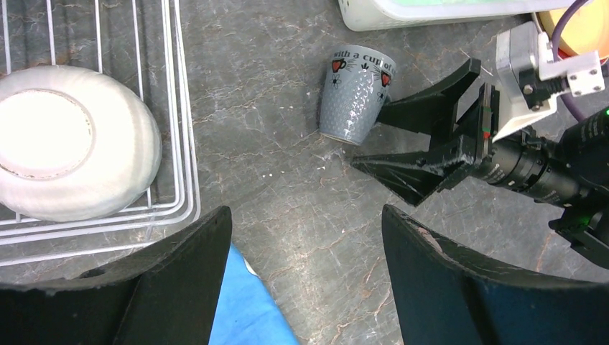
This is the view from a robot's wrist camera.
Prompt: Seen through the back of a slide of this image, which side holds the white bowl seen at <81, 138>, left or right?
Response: right

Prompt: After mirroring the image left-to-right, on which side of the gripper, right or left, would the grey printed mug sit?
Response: left

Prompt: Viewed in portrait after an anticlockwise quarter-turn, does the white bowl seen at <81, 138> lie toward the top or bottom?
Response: bottom

